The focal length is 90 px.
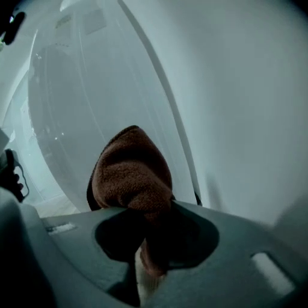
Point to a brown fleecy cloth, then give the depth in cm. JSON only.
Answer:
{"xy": [131, 175], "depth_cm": 8.3}

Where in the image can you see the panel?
(74, 108)

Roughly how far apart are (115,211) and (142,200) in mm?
26

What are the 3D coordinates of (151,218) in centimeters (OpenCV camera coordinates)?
(-0.3, 6.0, 7.4)

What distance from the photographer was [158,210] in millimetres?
76

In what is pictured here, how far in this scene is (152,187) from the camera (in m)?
0.083

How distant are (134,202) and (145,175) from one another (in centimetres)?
2.8

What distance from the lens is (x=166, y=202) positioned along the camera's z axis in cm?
8.1

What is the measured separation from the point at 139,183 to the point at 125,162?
2.6 cm

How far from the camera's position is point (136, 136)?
0.316 ft

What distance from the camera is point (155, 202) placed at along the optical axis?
0.251ft

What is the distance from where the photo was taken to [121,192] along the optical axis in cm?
7.6

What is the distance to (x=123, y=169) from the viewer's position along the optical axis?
84 mm

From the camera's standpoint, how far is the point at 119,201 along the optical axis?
78mm

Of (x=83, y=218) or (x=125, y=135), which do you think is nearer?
(x=83, y=218)

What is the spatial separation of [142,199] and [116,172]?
0.116ft

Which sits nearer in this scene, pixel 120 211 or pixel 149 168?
pixel 120 211

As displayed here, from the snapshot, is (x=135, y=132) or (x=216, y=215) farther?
(x=135, y=132)

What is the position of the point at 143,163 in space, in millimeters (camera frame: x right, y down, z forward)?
(-11, 10, 97)
